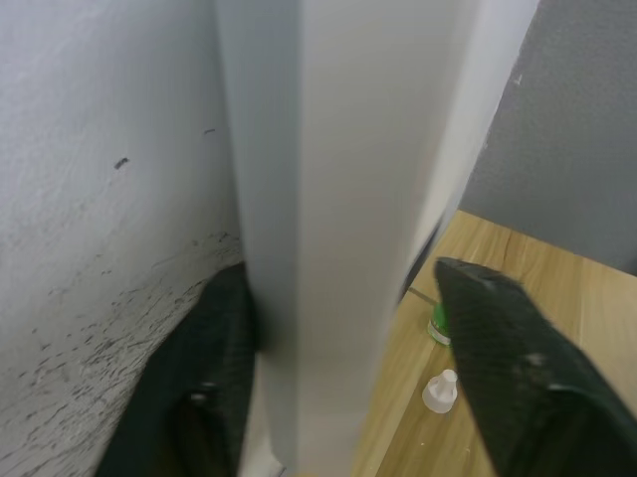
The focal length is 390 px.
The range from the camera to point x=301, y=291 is 7.3 cm.
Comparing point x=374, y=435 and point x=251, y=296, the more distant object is point x=374, y=435.
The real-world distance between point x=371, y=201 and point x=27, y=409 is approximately 7.7 cm.
